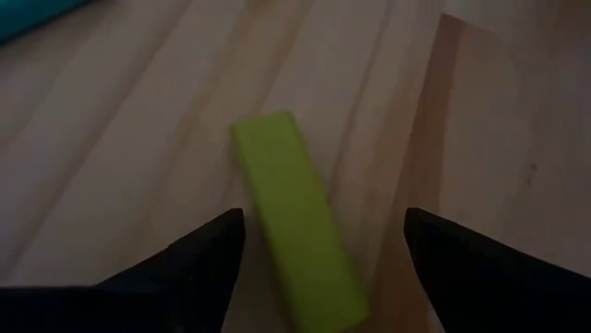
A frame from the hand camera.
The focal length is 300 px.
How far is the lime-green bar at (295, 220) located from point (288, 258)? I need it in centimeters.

Somewhere around 1.1 centimeters.

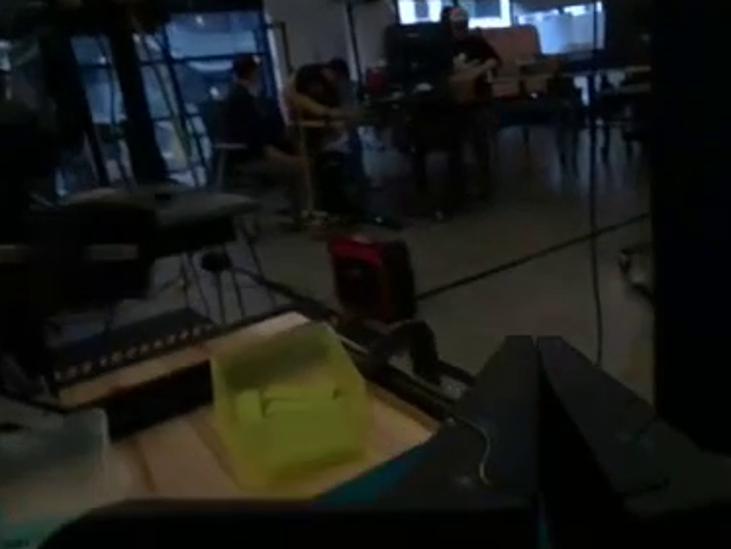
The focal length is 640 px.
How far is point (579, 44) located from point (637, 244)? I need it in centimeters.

Somewhere around 237.4 centimeters.

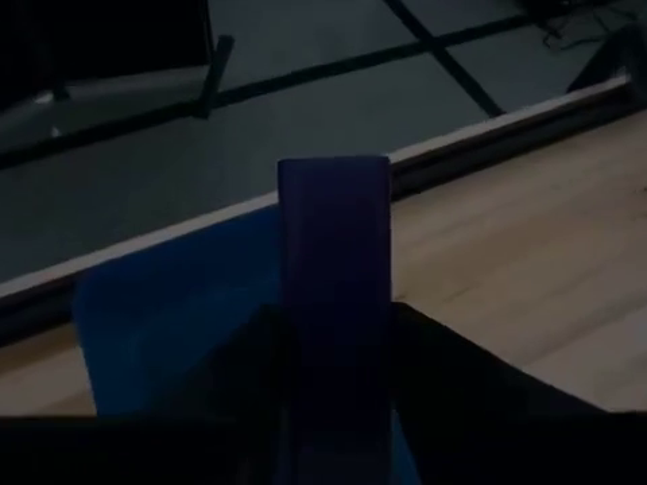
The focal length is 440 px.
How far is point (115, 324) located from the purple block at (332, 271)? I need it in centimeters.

Somewhere around 15.5 centimeters.

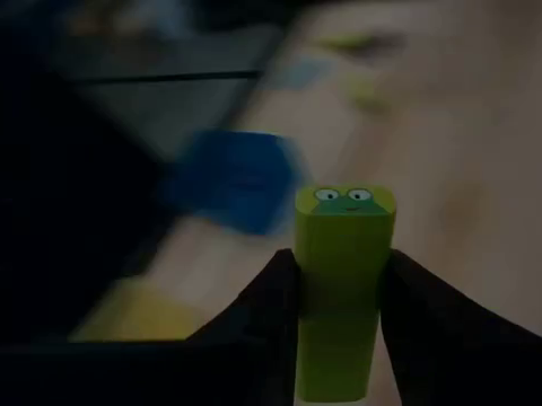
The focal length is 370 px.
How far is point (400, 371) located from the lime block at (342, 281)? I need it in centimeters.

Somewhere around 2.6 centimeters.

